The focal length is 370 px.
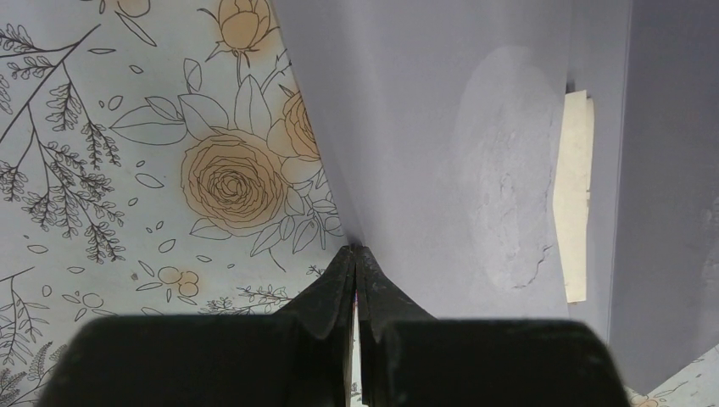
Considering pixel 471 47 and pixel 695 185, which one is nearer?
pixel 471 47

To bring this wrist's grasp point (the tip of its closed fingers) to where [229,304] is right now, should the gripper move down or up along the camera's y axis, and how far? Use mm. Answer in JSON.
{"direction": "down", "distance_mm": 24}

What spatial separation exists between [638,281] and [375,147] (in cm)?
13.9

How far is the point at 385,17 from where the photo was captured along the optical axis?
11.5cm

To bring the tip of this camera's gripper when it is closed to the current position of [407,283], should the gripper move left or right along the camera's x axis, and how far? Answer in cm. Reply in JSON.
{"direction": "right", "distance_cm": 2.2}

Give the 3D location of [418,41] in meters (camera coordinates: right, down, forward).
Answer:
(0.019, -0.054, 0.118)

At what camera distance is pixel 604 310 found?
0.175 meters

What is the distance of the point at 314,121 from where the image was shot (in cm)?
12.8

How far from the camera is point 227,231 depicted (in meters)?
0.145

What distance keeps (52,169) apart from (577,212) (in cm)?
20.1

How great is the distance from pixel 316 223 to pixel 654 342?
184 mm

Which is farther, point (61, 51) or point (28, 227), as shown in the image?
point (28, 227)

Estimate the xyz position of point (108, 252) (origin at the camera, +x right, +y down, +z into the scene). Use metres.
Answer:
(-0.102, 0.018, 0.146)

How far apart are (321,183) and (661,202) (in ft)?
0.455

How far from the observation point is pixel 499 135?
13.3 centimetres

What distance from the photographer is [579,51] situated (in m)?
0.123

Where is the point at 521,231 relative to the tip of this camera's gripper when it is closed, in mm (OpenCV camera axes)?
(68, -9, 0)

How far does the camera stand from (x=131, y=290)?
154 mm

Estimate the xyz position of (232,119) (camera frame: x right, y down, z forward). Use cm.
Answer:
(-4.5, -3.0, 12.7)

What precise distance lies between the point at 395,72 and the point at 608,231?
0.114 metres

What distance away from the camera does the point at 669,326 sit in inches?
7.09

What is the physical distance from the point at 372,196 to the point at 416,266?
0.125 feet

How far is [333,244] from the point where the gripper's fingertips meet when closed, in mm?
10

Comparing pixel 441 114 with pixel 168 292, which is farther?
pixel 168 292

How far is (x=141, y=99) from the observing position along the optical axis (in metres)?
0.122
